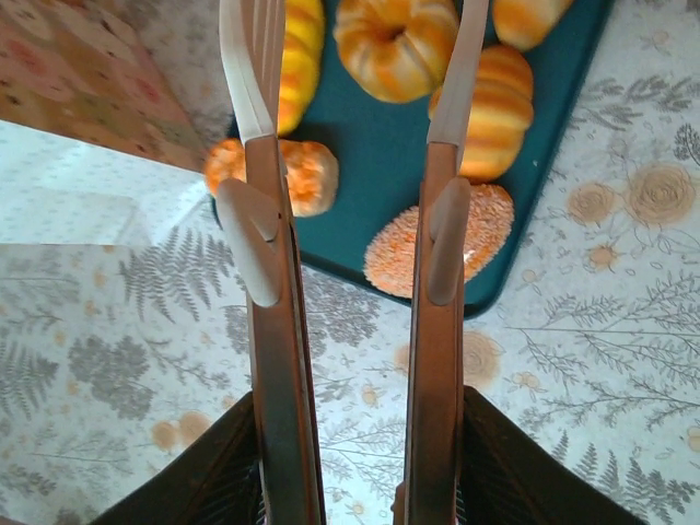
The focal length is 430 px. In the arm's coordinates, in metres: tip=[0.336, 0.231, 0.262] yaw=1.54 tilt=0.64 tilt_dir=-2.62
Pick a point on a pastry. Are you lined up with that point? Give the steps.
Pastry: at (389, 254)
Where the gripper would land if lowered vertically: (360, 409)
Offset right in the picture ~ -0.050 m, ignoring height (the point only appears right of the landing spot because of the viewpoint)
Offset up in the picture ~ 0.052 m
Picture right, in the arm's axes = (cos(yaw), sin(yaw)) = (cos(1.54), sin(1.54)) = (0.031, 1.000)
Picture up, in the arm's axes = (-sin(yaw), cos(yaw)) = (-1.000, 0.031)
Move = offset right * picture right + offset up * picture up = -0.050 * (0.031, 1.000) + 0.052 * (-1.000, 0.031) = (-0.054, -0.048) m
Goal = tip + move = (0.336, 0.231) + (-0.054, -0.048) = (0.282, 0.183) m
Length of the move = sqrt((-0.054)**2 + (-0.048)**2) = 0.072 m
Lined up (within 0.02 m)? 0.072 >= 0.02, so no
